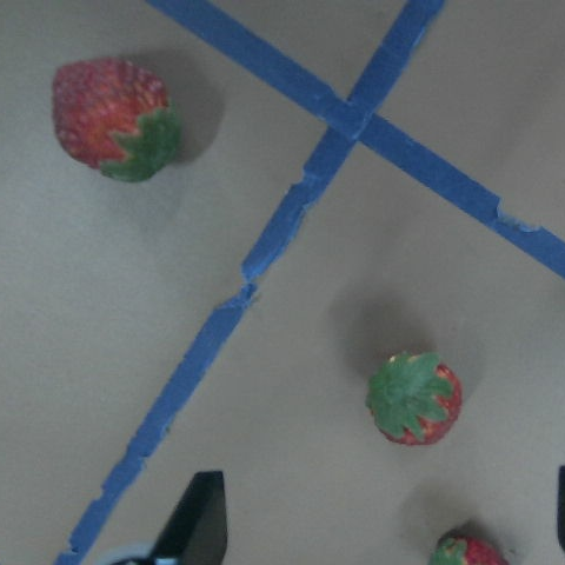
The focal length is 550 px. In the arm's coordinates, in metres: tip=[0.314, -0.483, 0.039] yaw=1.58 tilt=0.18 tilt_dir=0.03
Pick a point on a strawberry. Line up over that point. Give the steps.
Strawberry: at (113, 114)
Going straight down, the gripper lands at: (384, 448)
Error right in the picture ≈ -0.070 m
Error up in the picture ≈ 0.105 m
Picture right, in the arm's axes = (cos(yaw), sin(yaw)) = (cos(1.58), sin(1.58)) = (-0.009, 1.000)
Picture up, in the arm's axes = (-sin(yaw), cos(yaw)) = (-1.000, -0.009)
Move = error right × picture right + error up × picture up = -0.070 × (-0.009, 1.000) + 0.105 × (-1.000, -0.009) = (-0.104, -0.071) m
New position = tip + move = (0.314, -0.483) + (-0.104, -0.071) = (0.210, -0.554) m
Length of the move = √((-0.104)² + (-0.071)²) = 0.126 m
Lined up before the move (within 0.02 m)? 0.126 ≥ 0.02, so no
